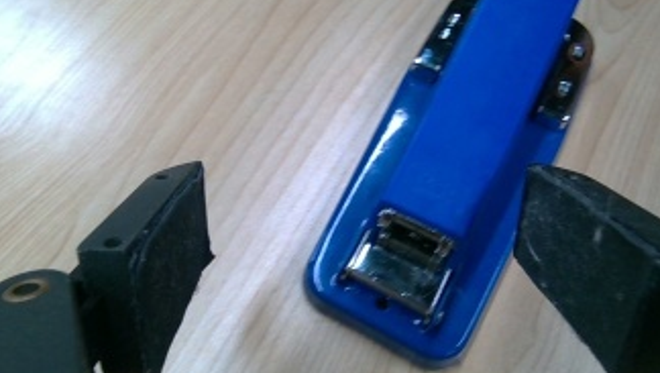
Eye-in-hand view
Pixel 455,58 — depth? Its depth is about 11.8 cm.
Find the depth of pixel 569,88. Roughly 14.5 cm.
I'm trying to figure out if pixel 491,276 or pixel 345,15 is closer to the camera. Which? Closer: pixel 491,276
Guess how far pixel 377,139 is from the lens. I'd say 14.2 cm.
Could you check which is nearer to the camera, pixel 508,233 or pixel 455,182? It looks like pixel 455,182 is nearer.
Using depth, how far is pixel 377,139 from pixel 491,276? Roughly 5.3 cm in a straight line.
